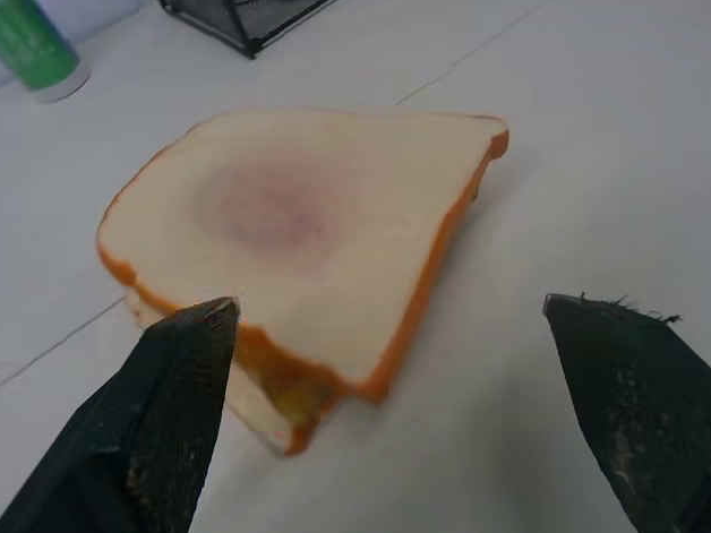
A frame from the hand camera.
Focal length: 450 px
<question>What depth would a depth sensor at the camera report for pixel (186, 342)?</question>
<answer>Approximately 7.3 cm.</answer>
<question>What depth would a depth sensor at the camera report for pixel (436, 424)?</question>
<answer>Approximately 14.3 cm.</answer>
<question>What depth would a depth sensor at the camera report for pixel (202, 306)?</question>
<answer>Approximately 9.2 cm.</answer>
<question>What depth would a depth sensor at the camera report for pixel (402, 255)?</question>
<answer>Approximately 13.6 cm.</answer>
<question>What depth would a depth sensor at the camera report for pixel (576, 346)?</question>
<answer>Approximately 8.8 cm.</answer>
